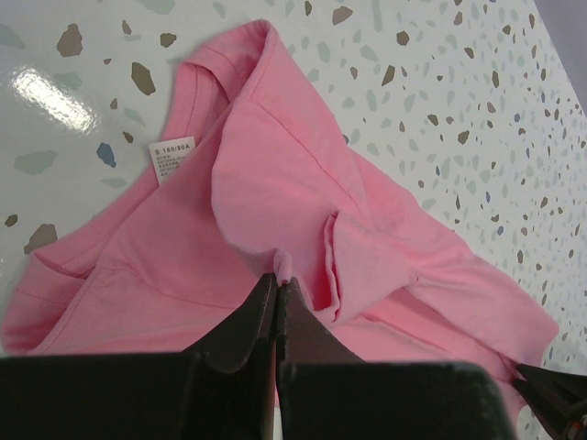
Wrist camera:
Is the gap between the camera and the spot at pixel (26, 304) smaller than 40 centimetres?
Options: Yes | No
Yes
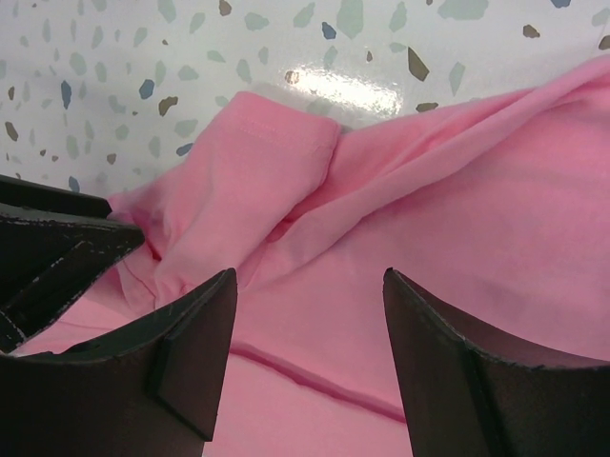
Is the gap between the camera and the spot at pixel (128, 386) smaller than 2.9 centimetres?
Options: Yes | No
No
